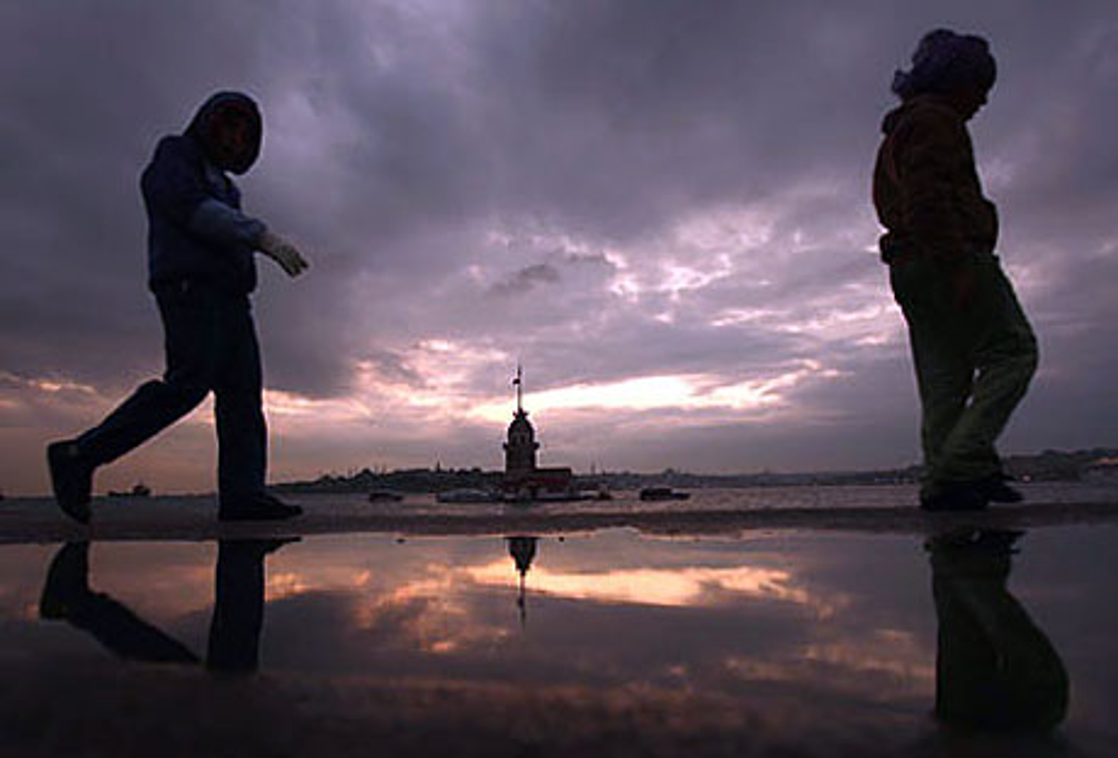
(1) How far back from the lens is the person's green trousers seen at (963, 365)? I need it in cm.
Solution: Around 291 cm
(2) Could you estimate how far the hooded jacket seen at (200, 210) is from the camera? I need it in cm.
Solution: Around 282 cm
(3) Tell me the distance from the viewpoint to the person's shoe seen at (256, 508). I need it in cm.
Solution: Around 296 cm
